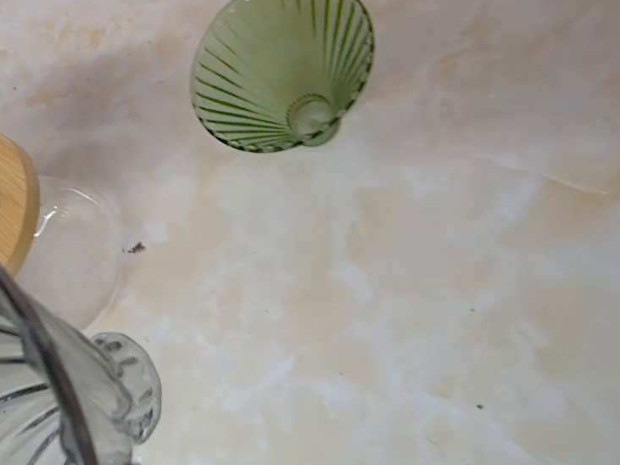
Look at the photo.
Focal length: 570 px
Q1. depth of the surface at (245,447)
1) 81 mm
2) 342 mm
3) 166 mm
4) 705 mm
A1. 2

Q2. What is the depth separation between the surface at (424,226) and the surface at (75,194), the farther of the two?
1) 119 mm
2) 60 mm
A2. 2

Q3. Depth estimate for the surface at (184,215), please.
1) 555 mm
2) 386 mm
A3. 2

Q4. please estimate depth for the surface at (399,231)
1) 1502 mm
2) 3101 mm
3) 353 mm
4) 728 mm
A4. 3

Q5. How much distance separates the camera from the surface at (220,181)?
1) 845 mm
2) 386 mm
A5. 2

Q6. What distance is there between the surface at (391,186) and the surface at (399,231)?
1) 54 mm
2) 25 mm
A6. 2

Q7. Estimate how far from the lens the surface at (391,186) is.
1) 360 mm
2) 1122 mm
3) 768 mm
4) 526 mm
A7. 1

